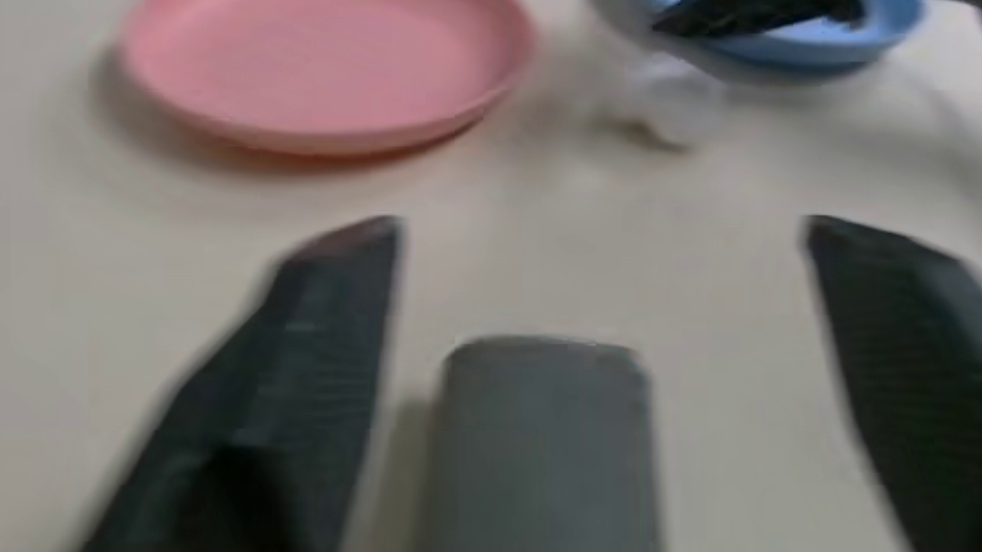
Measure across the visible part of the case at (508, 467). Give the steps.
Physical size ≈ 5.8 cm
Edge pixels: (427, 467), (654, 467)
Size in the image = 654 − 427 = 227 px
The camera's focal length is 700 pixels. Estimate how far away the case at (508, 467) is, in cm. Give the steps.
Depth = focal length × physical size / size in the image = 700 × 5.8 / 227 = 17.9 cm
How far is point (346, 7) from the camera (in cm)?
41.1
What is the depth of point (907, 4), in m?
0.446
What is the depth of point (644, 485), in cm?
17.5
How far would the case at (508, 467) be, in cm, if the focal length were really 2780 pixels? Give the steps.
Depth = focal length × physical size / size in the image = 2780 × 5.8 / 227 = 71.0 cm
